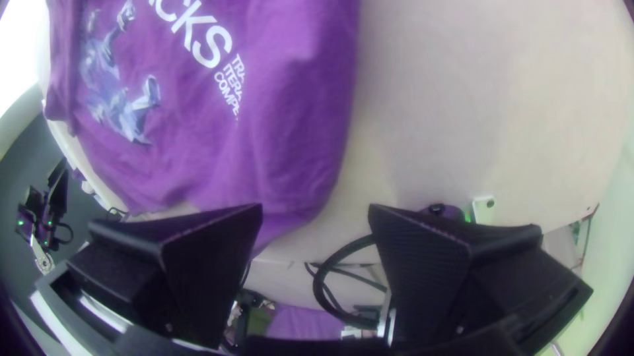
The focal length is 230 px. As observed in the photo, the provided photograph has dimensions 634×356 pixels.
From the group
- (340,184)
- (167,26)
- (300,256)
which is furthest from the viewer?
(300,256)

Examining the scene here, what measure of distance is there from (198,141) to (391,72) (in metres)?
0.15

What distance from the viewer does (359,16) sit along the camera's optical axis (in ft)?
0.31

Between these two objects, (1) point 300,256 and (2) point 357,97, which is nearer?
(2) point 357,97

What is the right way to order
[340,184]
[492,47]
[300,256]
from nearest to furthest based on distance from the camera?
[492,47]
[340,184]
[300,256]

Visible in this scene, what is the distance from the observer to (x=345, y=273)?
29.3cm

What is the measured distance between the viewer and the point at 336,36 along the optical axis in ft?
0.26

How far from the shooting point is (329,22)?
0.242 ft

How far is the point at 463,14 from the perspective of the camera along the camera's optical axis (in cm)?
7.9

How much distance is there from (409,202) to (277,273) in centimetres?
31.7

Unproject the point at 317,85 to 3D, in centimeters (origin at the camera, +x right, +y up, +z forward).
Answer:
(0.0, 2.6, 8.7)

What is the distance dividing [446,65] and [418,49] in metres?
0.02

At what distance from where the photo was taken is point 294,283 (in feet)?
1.29

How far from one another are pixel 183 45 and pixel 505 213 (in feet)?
0.96

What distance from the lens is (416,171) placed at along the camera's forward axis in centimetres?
14.8

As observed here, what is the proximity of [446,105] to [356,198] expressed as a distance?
0.340ft

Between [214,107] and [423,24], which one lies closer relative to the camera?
[423,24]

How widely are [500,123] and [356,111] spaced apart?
9.6 centimetres

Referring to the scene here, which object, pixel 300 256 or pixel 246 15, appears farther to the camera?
pixel 300 256

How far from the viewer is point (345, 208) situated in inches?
7.63

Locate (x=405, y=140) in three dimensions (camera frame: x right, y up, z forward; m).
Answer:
(0.055, 0.006, 0.135)

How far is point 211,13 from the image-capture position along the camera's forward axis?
10.4 cm

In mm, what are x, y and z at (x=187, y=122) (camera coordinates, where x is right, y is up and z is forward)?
(-99, 22, 152)
